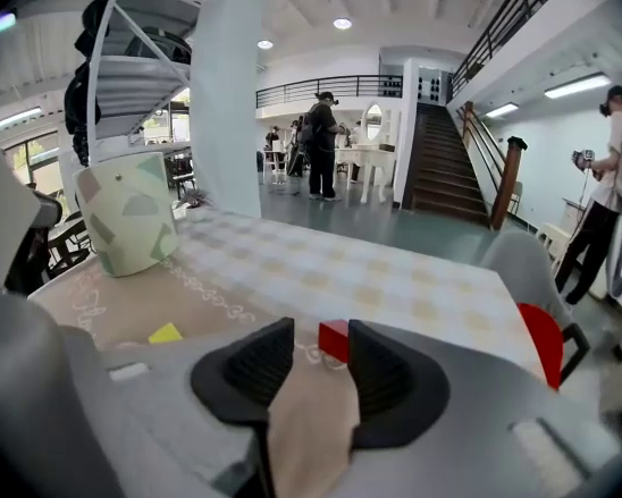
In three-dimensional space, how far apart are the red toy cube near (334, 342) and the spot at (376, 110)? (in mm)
3370 mm
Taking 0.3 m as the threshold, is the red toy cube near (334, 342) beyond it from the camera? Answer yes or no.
no
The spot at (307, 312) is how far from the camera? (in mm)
191 mm
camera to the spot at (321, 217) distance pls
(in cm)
202.7 cm
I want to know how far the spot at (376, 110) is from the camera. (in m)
2.253 m
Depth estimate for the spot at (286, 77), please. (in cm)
426.7 cm
